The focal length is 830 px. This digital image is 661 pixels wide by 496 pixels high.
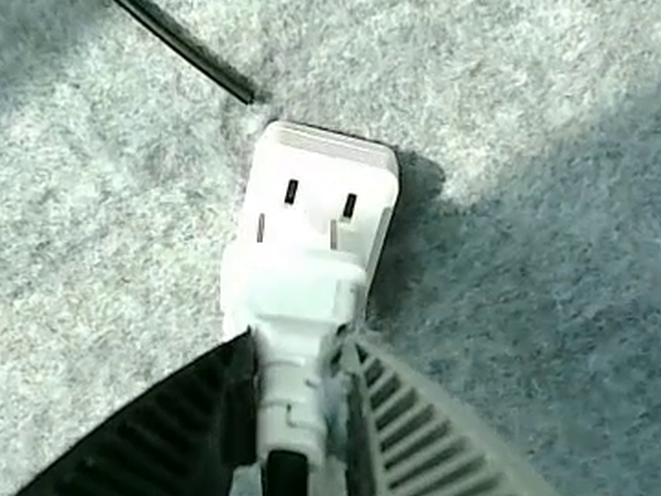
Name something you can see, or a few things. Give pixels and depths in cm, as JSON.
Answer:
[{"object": "white outlet socket", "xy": [324, 195], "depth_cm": 16.5}, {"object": "white two-prong plug", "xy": [302, 304], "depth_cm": 12.7}]

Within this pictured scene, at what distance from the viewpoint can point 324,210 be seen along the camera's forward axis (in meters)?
0.17

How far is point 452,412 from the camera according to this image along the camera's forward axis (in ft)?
0.35

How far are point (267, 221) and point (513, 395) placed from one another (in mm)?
80

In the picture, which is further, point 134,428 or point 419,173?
point 419,173

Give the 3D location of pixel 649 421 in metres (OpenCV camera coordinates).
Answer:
(0.077, 0.042, 0.205)

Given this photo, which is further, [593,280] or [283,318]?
[593,280]

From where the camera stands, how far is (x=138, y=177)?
0.18m

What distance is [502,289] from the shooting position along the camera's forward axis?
19.3cm

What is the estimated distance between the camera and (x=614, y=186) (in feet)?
0.60

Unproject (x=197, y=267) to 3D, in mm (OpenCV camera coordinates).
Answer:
(-31, 4, 192)

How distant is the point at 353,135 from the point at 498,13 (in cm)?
3.9

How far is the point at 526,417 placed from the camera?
20.5cm

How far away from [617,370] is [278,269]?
0.11 m

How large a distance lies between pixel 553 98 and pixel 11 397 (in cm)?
14.7

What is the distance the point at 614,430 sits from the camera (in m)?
0.21

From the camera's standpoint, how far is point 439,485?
0.312 ft

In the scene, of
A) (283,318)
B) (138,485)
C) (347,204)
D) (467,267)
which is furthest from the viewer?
(467,267)
